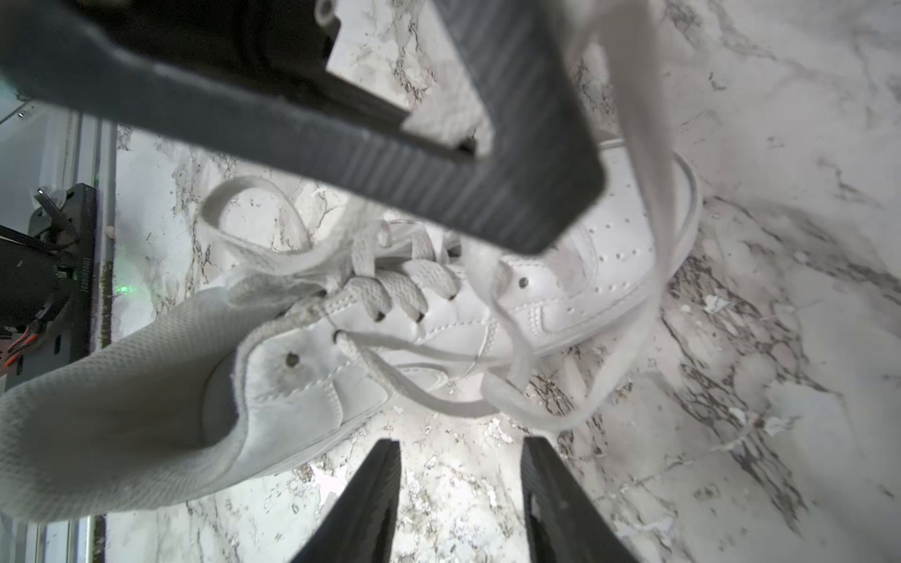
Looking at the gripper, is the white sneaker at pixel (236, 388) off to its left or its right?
Should be left.

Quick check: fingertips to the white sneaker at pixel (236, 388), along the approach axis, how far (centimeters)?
Around 0.8 centimeters forward.

